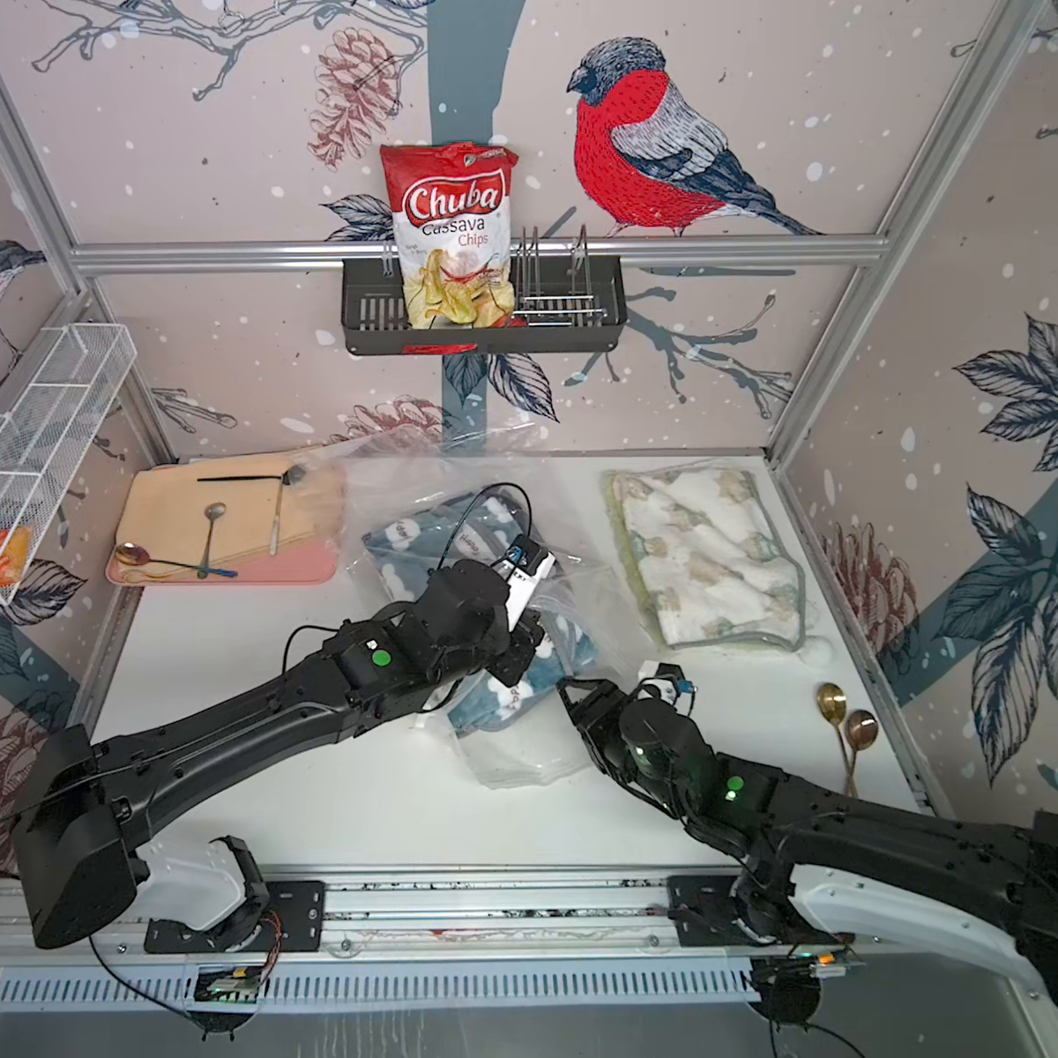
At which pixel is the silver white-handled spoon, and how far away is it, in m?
(272, 548), 1.086 m
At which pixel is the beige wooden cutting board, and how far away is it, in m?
(273, 497), 1.170 m
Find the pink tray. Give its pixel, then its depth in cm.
(310, 559), 108.2 cm
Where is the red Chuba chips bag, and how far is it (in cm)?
(454, 222), 82.9 cm
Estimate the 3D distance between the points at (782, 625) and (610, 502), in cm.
33.3
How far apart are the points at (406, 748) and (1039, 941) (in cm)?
64.1
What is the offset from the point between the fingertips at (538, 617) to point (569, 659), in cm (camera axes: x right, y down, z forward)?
6.1, 7.9, 12.6
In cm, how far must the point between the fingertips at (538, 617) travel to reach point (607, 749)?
16.8
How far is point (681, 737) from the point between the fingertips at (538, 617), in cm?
19.8
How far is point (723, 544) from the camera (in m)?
1.037
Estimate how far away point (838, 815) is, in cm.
54.7
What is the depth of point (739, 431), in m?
1.256
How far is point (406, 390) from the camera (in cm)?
119.0
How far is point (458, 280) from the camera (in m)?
0.854
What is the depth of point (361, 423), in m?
1.234
